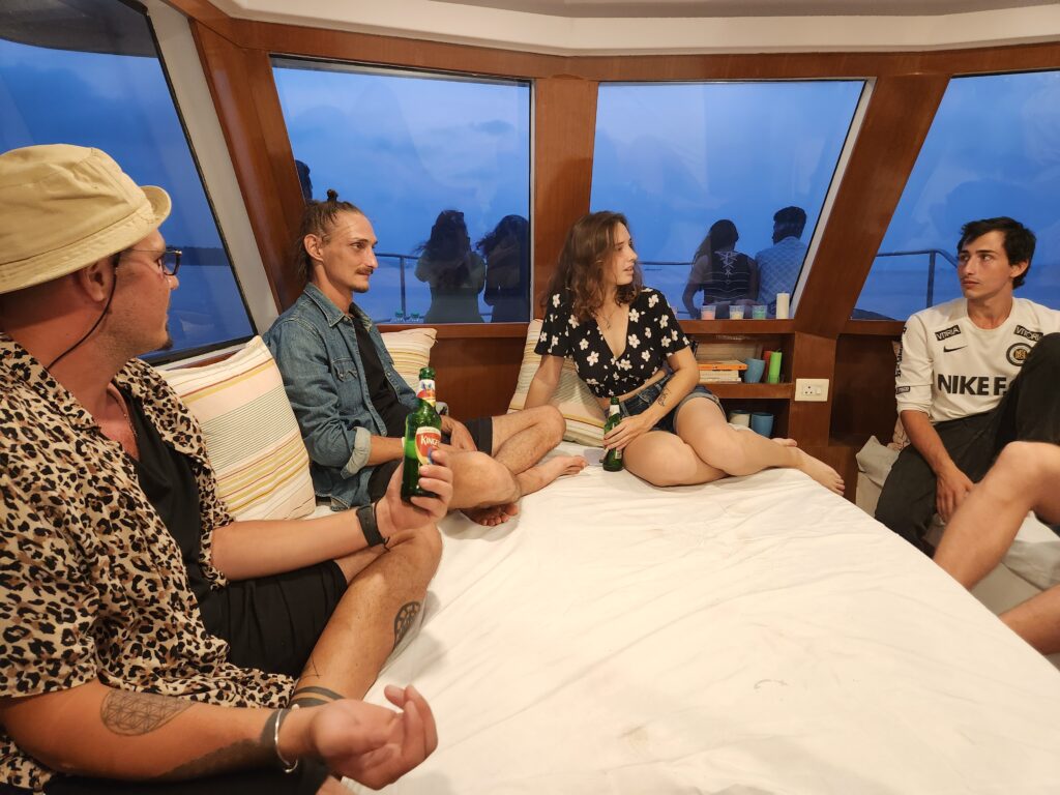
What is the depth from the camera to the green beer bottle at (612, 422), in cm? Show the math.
Opposite edges: (613, 396), (612, 471)
Real size across the view ≈ 23.3 cm
Size in the image = √((613 − 612)² + (471 − 396)²) = 75 px
Focal length ≈ 700 px
Distance = focal length × real size / size in the image = 700 × 23.3 / 75 = 217.5 cm
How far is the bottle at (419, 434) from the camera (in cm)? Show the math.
Opposite edges: (432, 369), (410, 502)
Real size across the view ≈ 23.3 cm
Size in the image = √((432 − 410)² + (502 − 369)²) = 135 px
Distance = focal length × real size / size in the image = 700 × 23.3 / 135 = 120.8 cm
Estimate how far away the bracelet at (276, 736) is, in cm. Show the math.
Opposite edges: (278, 708), (287, 773)
Real size across the view ≈ 6.9 cm
Size in the image = √((287 − 278)² + (773 − 708)²) = 66 px
Distance = focal length × real size / size in the image = 700 × 6.9 / 66 = 73.2 cm
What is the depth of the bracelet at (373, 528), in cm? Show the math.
Opposite edges: (364, 506), (376, 546)
Real size across the view ≈ 7.0 cm
Size in the image = √((376 − 364)² + (546 − 506)²) = 42 px
Distance = focal length × real size / size in the image = 700 × 7.0 / 42 = 116.7 cm
